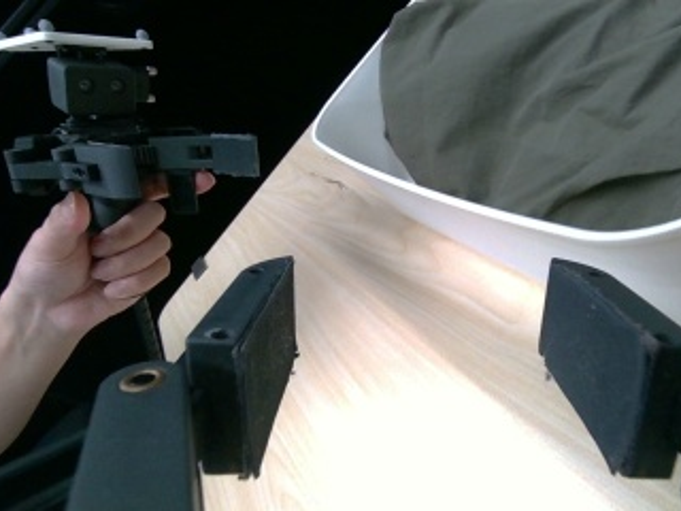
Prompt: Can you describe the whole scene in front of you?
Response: A light wood-grain table lies beneath my two black jaws, and a white container with a dark greenish-grey cloth in it sits at the upper right. On the left, a hand grips a black handheld device with jaws and a white plate on top. The background beyond the table is very dark.

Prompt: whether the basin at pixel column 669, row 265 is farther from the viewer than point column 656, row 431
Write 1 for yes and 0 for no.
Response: 1

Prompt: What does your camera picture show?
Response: It shows my gripper's two dark jaws over a light wooden table, with a white container holding dark greenish-grey cloth and a person's hand holding another gripper device.

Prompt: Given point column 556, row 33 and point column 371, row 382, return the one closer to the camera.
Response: point column 556, row 33

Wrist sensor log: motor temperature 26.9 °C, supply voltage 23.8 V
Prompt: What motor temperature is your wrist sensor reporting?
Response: The motor temperature is 26.9 °C.

